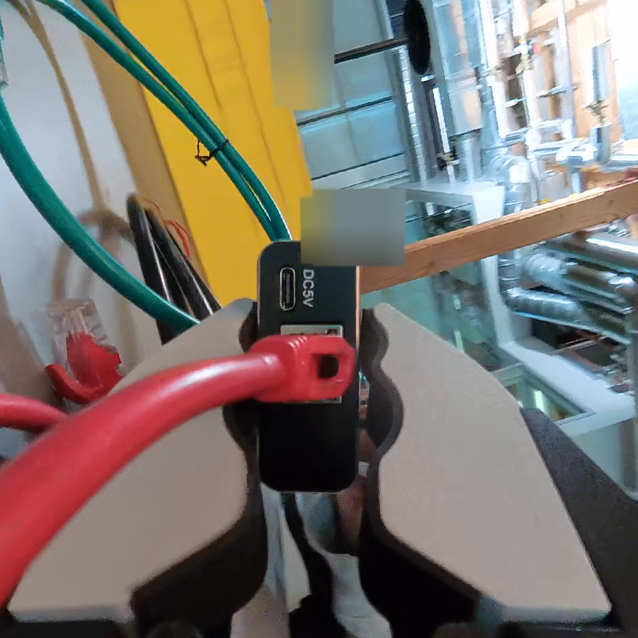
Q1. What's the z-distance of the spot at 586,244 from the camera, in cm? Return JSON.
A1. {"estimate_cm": 313.7}

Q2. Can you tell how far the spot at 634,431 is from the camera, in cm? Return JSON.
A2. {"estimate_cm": 310.8}

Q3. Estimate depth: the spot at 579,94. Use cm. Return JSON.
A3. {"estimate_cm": 420.2}

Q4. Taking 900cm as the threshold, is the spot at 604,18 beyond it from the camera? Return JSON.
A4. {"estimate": false}

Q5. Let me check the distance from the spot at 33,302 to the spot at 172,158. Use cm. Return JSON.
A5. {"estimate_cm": 31.1}

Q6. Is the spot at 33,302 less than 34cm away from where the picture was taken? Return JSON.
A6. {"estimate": true}

